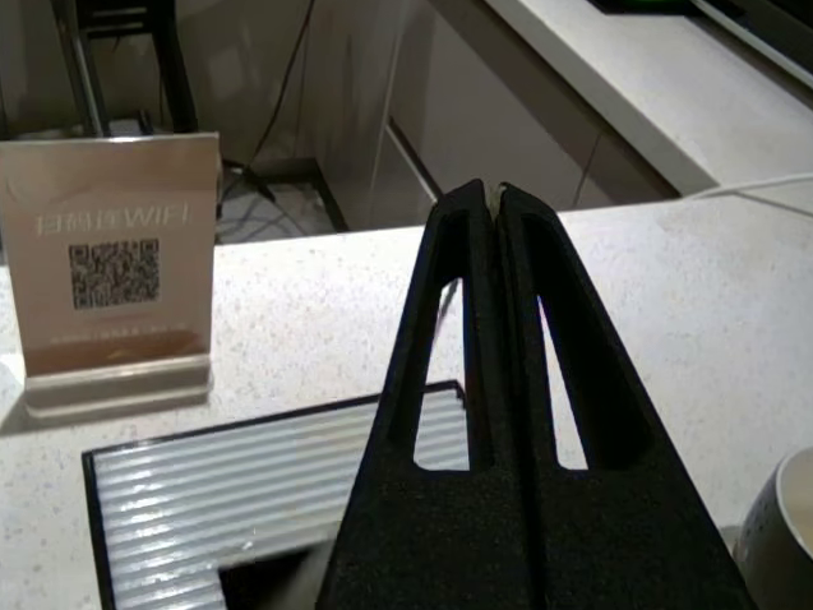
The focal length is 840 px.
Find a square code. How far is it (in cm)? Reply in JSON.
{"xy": [107, 263], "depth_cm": 42.5}
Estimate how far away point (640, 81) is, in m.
0.93
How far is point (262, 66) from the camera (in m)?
1.87
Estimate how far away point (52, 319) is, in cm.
43.4
